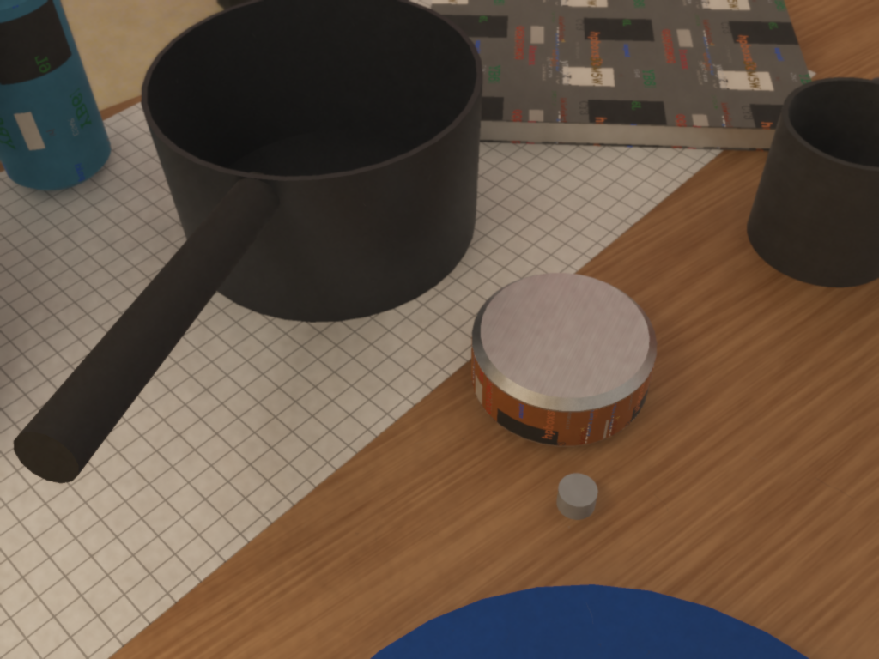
depth gap the can near (x=562, y=359) vs the point at (x=675, y=614) (cm) = 6.3
distance camera to the cap near (x=577, y=496) (cm) = 39.1
the pot near (x=319, y=228) distance from the cap near (x=577, y=496) (cm) = 16.8
the can near (x=562, y=359)–the point at (x=171, y=311) distance (cm) = 17.2
real distance the point at (x=675, y=614) to the mug near (x=820, y=191) (cm) = 22.5
camera range to the mug near (x=820, y=191) (cm) = 44.9
depth at the pot near (x=319, y=228) (cm) = 42.5
